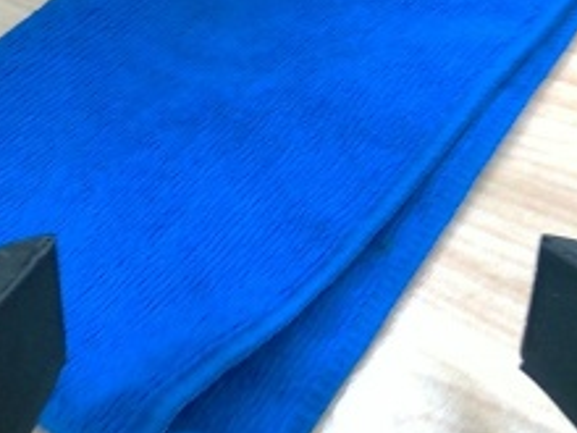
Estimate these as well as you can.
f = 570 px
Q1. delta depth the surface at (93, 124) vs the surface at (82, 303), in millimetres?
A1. 37mm

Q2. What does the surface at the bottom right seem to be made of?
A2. Light wood or wood-look laminate

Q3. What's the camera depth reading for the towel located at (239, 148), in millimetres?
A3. 165mm

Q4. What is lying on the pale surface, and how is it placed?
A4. A folded blue cloth is lying on top of the pale, wood-grained surface.

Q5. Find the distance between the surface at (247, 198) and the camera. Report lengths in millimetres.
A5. 154mm

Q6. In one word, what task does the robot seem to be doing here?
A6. Folding

